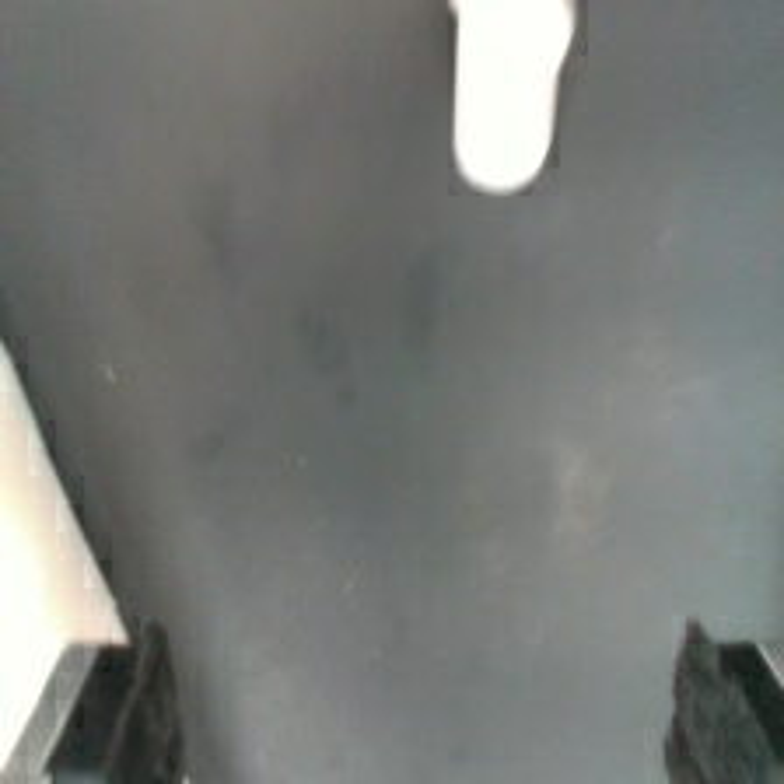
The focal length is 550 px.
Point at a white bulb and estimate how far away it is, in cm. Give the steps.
Pixel: (509, 54)
Endpoints: (456, 98), (554, 98)
Span in the image = 554 − 456 = 98 px
Real span ≈ 2.0 cm
Depth = focal length × real span / span in the image = 550 × 2.0 / 98 = 11.2 cm
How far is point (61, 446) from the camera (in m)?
0.16
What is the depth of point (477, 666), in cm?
17.6
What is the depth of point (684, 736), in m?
0.08
